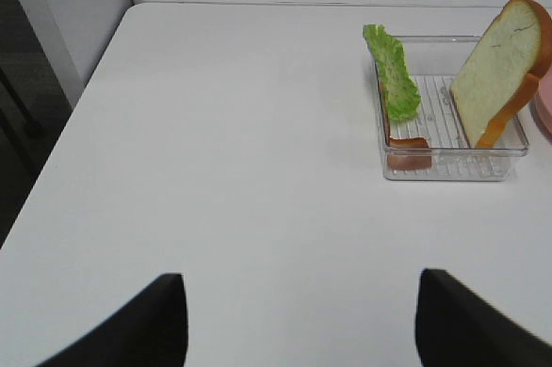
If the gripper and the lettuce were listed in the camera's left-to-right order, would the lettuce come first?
no
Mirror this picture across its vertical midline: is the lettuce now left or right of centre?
left
